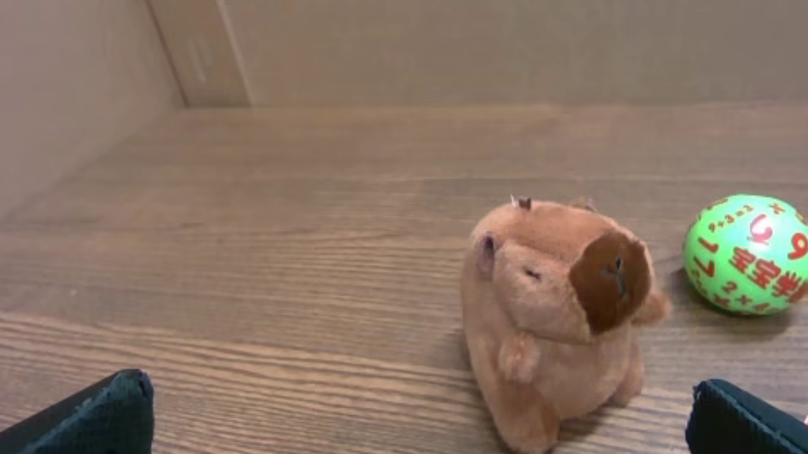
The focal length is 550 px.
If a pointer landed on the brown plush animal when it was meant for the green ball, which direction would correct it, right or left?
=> right
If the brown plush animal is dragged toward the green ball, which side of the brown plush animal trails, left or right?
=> left
